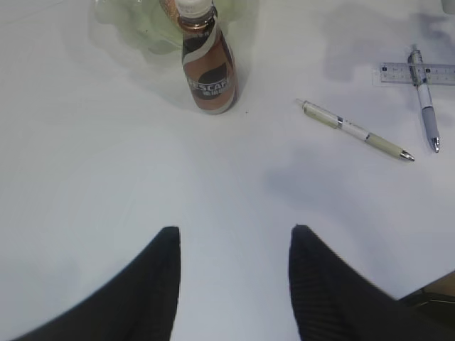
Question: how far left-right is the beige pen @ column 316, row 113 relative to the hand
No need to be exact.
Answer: Best guess: 10 cm to the right.

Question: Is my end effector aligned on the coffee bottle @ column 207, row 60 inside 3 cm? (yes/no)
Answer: No.

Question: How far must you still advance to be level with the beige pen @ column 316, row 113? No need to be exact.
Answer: 31 cm in the pointing direction.

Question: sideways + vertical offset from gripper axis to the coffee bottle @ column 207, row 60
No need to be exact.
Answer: Go 2 cm to the left and 4 cm up.

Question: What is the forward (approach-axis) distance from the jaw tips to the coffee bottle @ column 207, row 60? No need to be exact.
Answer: Around 26 cm forward.

